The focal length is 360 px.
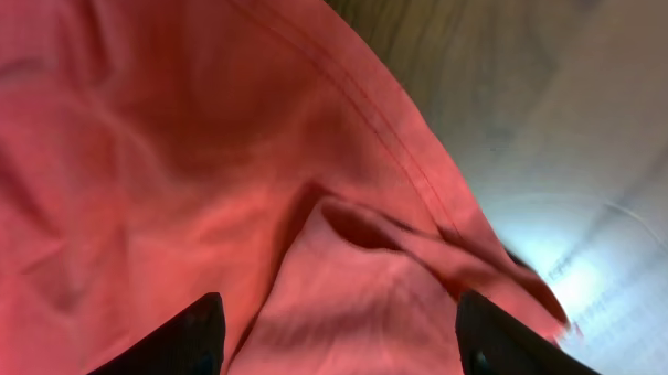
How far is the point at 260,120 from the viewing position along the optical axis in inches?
5.65

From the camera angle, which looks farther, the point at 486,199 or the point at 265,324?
the point at 265,324

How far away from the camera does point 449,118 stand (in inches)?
5.30

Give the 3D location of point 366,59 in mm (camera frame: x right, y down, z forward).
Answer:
(12, -48, 134)

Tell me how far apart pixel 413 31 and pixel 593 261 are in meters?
0.115

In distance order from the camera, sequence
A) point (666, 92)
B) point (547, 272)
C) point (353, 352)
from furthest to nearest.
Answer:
point (353, 352), point (547, 272), point (666, 92)

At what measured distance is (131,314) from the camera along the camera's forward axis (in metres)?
0.175

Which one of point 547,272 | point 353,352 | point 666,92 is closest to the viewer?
point 666,92

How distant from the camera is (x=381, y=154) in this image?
14.2cm

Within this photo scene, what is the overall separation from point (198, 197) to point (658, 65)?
17.6 cm

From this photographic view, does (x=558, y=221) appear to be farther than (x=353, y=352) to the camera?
No

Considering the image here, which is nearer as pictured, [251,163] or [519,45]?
[519,45]

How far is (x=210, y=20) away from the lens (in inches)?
5.40

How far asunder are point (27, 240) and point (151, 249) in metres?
0.068

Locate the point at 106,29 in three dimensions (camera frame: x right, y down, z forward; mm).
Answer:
(-91, -63, 143)

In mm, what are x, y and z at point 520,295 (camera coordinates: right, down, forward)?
(78, 45, 148)

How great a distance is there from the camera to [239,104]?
0.144 m

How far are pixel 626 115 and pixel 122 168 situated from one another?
0.654 feet

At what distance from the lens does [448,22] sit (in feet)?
0.414

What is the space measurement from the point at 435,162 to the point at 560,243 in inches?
2.36

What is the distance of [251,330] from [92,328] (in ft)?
0.280

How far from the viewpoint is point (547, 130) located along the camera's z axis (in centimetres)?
13.1

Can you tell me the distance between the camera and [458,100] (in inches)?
5.21
